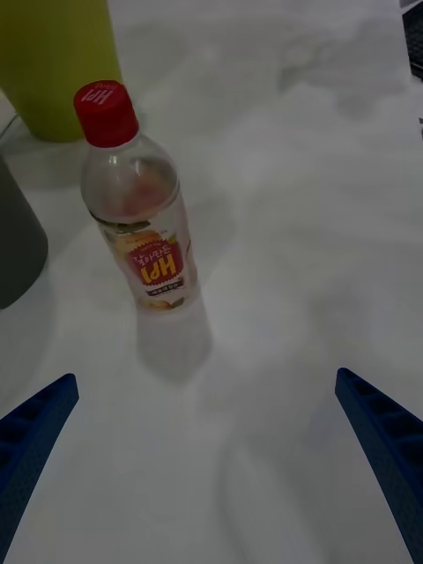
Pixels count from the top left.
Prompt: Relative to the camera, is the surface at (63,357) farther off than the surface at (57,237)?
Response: no

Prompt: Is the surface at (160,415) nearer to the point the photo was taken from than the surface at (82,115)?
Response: no

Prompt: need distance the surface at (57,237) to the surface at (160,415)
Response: 24.5cm

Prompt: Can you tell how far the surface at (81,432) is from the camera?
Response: 29.3cm

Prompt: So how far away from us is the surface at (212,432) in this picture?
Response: 28.5cm

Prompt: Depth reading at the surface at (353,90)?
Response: 51.3cm

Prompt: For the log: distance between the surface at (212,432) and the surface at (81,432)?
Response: 11.2cm

